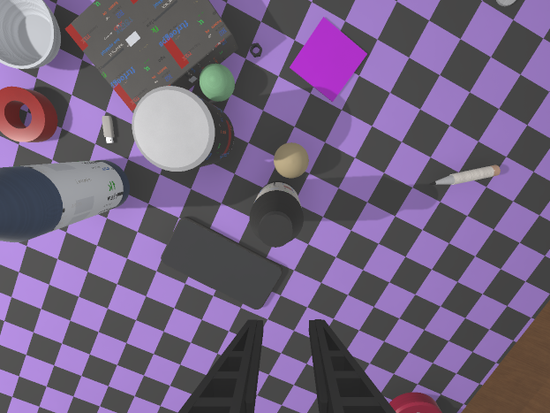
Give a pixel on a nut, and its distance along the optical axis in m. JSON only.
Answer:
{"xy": [254, 46], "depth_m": 0.326}

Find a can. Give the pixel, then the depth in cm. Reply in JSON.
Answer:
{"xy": [180, 129], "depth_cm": 24.6}

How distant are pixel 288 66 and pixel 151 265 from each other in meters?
0.32

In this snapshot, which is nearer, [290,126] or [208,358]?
[290,126]

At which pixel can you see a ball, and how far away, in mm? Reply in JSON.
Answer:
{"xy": [290, 160], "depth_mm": 315}

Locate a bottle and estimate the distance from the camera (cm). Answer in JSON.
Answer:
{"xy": [275, 220], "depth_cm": 23.8}

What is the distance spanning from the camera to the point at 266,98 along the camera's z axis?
0.34 m

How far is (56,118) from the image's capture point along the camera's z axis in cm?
35.4

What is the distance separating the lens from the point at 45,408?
0.45 m

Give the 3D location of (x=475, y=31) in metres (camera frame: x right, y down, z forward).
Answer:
(0.236, -0.206, 0.319)

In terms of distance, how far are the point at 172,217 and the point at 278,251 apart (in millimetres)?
152

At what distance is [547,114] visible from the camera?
33.5 centimetres

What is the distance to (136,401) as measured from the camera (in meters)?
0.45

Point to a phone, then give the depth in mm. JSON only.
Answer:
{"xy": [221, 263], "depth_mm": 382}

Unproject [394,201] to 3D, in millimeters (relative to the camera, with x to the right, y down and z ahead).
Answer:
(160, -7, 364)

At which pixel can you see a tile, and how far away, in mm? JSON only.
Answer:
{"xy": [327, 59], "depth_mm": 328}

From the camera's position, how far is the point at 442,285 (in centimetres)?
38.8

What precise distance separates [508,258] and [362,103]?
0.989 ft

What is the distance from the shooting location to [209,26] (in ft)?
0.94

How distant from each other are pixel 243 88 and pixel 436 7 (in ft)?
0.80

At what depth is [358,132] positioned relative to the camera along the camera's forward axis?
34.7 centimetres

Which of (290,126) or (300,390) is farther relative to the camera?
(300,390)
